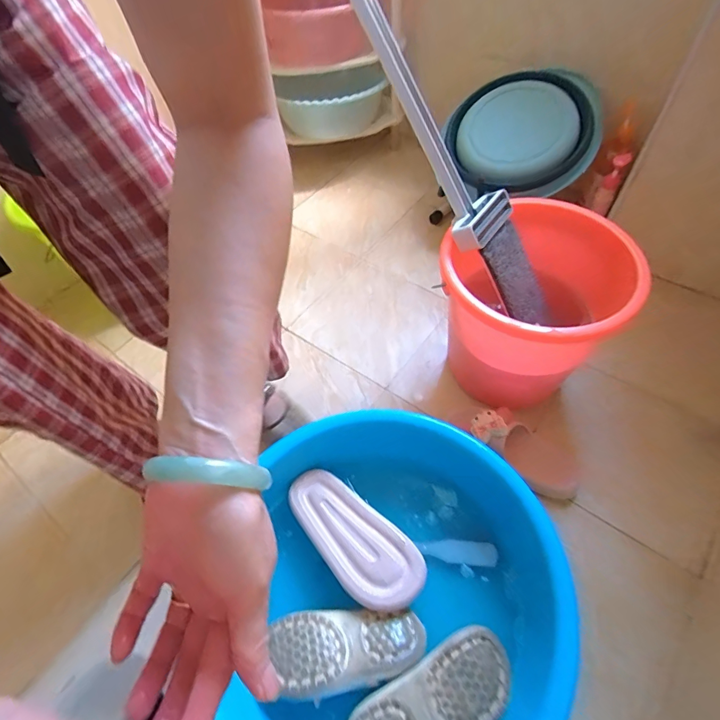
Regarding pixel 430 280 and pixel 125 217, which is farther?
pixel 430 280

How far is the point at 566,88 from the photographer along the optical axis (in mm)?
996

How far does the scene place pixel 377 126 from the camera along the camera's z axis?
4.361ft

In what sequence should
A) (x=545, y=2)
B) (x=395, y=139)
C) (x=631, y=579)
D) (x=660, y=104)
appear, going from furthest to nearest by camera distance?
1. (x=395, y=139)
2. (x=545, y=2)
3. (x=660, y=104)
4. (x=631, y=579)

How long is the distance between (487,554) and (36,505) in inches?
33.43

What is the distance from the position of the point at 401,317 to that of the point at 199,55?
827 millimetres

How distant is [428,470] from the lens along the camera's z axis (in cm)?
68.4

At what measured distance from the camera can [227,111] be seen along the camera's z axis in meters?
0.24

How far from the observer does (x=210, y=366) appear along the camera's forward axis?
0.756 feet

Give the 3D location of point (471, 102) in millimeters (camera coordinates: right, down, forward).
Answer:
(306, -706, 1150)

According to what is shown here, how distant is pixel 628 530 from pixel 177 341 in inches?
31.32

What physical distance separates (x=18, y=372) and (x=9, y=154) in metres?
0.22

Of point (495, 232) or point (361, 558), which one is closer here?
point (361, 558)

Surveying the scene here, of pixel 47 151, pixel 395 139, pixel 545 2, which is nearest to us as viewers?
pixel 47 151

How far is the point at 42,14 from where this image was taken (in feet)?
1.15

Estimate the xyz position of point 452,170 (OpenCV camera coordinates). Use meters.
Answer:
(0.148, -0.304, 0.674)

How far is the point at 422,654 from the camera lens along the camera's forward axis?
57.2 cm

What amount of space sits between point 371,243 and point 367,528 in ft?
2.56

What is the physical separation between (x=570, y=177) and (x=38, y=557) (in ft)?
4.28

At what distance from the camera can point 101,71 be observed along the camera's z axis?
0.39 meters

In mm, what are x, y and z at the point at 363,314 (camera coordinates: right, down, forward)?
(9, -115, 1051)

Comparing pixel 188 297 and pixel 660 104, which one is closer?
pixel 188 297

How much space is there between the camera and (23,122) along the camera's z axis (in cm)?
37.3
